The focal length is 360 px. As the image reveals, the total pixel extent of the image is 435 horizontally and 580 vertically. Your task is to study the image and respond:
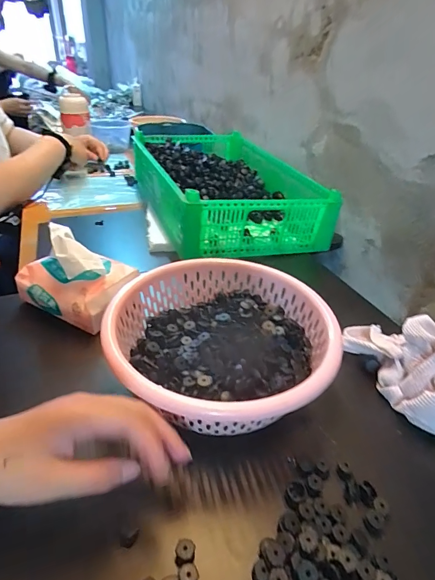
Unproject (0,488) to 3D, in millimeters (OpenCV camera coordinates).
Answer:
(-141, 129, 236)

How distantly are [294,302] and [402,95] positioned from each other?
40.9 cm

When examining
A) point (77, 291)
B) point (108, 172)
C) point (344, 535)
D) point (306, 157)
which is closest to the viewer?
point (344, 535)

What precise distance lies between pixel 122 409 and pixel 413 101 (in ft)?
1.966

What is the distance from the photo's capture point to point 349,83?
66.1 centimetres

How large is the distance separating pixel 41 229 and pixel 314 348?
58.0cm

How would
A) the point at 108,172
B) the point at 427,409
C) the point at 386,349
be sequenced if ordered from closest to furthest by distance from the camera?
the point at 427,409, the point at 386,349, the point at 108,172

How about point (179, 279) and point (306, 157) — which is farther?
point (306, 157)

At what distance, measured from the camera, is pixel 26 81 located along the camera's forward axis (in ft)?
5.870

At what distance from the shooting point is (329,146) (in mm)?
751

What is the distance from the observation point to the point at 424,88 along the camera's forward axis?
534 mm

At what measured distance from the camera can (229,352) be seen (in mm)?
361

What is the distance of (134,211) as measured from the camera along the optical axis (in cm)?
80.7

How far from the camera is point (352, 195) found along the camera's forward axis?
27.77 inches

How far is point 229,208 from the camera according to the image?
571mm

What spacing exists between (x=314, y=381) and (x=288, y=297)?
15.1 centimetres

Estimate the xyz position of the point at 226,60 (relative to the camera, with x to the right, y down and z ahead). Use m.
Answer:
(0.031, -0.751, 1.194)

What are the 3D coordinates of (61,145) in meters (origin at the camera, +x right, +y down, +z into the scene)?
(-0.349, -0.322, 0.815)

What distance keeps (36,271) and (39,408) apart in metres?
0.265

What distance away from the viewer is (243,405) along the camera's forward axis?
280 millimetres

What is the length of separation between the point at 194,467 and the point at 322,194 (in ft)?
1.596

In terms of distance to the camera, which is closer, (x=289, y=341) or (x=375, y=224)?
(x=289, y=341)

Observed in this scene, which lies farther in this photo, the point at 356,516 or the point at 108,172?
the point at 108,172
